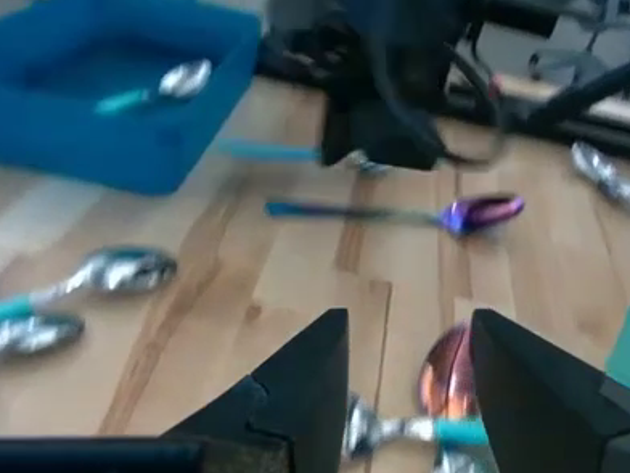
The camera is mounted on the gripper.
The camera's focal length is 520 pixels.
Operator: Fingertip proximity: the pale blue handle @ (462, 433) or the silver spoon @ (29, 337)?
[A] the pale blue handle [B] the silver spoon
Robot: A
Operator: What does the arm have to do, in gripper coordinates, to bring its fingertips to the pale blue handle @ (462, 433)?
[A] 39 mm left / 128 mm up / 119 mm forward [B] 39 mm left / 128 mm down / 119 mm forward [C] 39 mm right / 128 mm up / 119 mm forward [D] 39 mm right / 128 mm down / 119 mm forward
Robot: D
